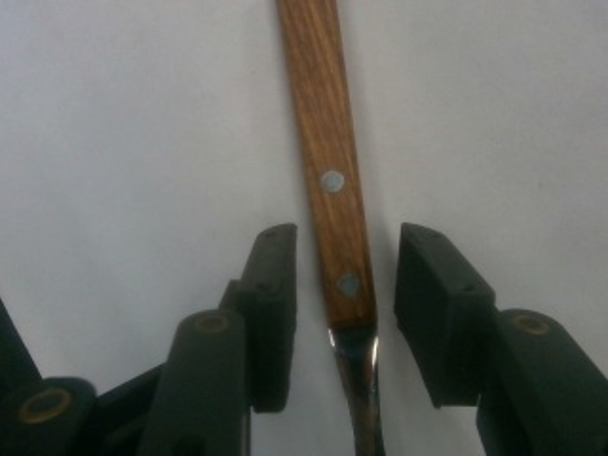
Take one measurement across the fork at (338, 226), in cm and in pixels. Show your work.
True span: about 1.3 cm
Edges: (314, 230), (363, 223)
Span in the image = sqrt((363 - 314)^2 + (230 - 223)^2) = 49 px
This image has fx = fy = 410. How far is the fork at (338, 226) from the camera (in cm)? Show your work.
Depth = focal length * true span / span in the image = 410 * 1.3 / 49 = 10.9 cm
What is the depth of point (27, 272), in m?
0.12
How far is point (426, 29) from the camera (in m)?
0.12
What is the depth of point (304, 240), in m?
0.12
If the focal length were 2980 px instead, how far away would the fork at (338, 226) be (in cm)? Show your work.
Depth = focal length * true span / span in the image = 2980 * 1.3 / 49 = 79.1 cm
